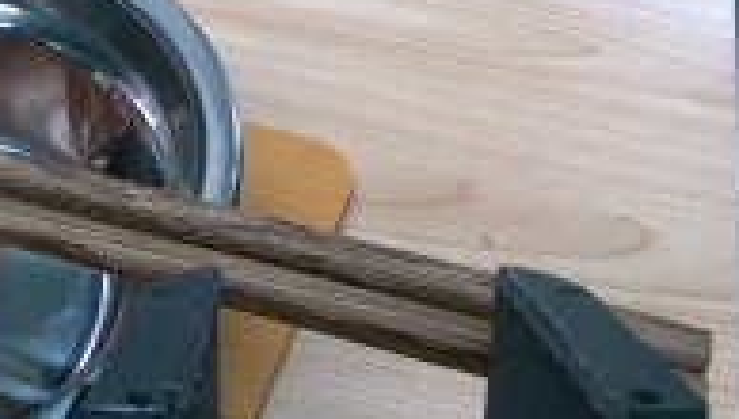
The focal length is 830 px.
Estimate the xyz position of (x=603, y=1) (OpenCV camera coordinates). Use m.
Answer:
(0.068, -0.060, 0.256)

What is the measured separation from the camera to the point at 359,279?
0.107 metres

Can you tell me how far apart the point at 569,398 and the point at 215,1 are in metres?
0.190

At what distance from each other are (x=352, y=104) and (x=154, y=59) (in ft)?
0.234

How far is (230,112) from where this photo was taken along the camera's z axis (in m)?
0.144

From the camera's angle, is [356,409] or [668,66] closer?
[356,409]

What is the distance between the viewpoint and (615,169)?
0.213m

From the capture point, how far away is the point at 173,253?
107 millimetres

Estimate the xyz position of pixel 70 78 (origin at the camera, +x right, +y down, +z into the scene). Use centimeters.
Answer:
(-6.4, -2.8, 17.3)

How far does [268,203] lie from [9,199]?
0.272ft

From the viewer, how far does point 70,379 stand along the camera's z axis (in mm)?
141

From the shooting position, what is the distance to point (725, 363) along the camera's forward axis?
181 mm

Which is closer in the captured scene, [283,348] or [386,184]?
[283,348]

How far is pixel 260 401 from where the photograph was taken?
161 mm

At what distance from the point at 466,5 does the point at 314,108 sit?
62 mm

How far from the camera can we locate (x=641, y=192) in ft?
0.687

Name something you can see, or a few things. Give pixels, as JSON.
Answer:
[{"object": "small wooden coaster", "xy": [295, 207]}]

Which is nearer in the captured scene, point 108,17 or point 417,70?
point 108,17
